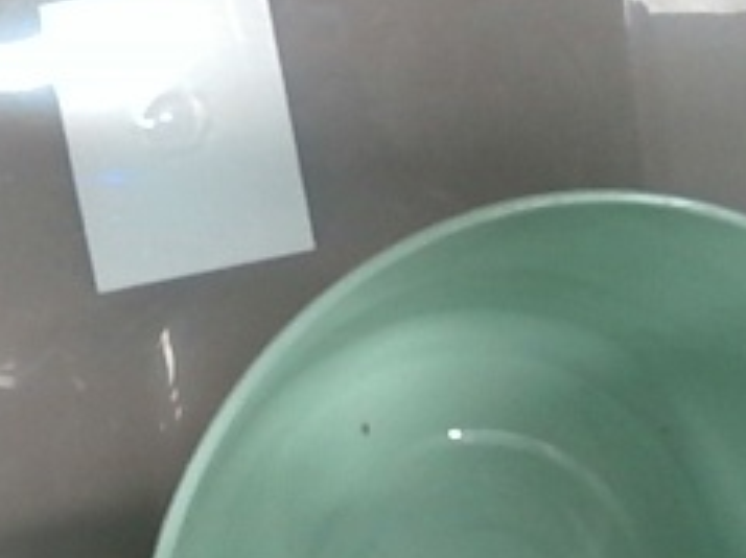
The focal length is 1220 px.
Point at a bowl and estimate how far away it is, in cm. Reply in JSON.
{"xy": [603, 500], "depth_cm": 19.2}
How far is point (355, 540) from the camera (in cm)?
19.0
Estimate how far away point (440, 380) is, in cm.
18.8
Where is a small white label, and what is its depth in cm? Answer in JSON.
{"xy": [164, 70], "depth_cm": 19.3}
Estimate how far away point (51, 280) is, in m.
0.20
